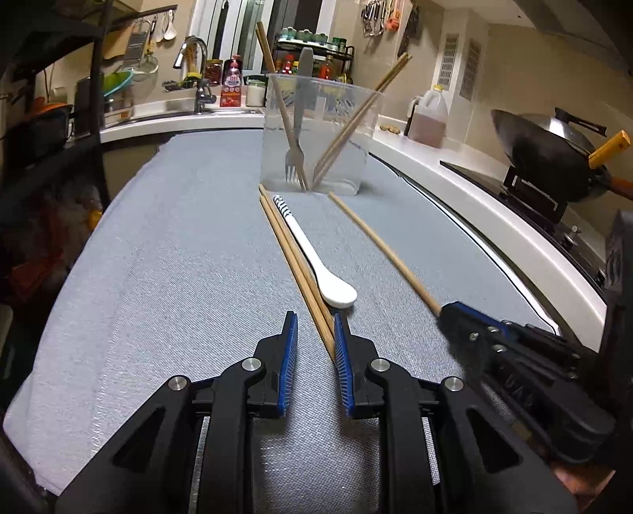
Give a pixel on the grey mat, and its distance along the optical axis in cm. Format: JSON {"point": [166, 257], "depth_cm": 17.8}
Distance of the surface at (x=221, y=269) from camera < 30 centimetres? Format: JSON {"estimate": true}
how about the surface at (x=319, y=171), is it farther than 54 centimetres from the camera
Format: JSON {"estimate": false}
